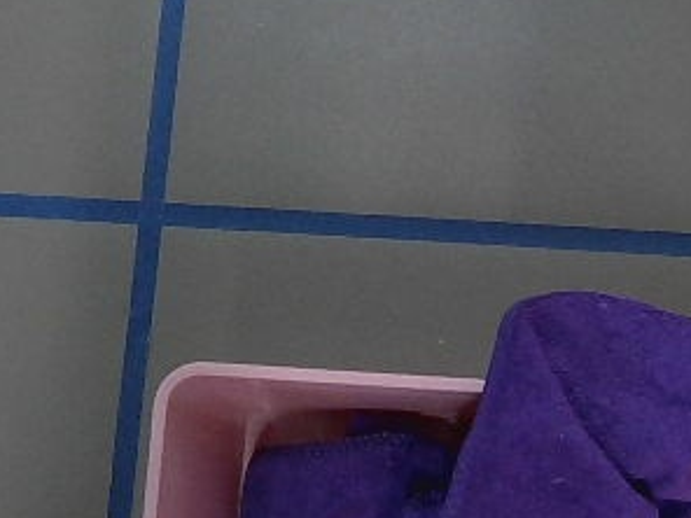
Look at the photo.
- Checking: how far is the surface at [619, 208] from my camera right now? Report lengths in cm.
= 45.0
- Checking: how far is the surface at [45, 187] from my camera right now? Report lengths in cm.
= 47.8
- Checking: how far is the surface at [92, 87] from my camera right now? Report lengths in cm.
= 48.3
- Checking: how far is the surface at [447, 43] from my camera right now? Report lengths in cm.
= 47.0
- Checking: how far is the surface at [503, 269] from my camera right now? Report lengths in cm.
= 45.1
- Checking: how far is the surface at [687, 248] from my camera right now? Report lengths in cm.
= 44.4
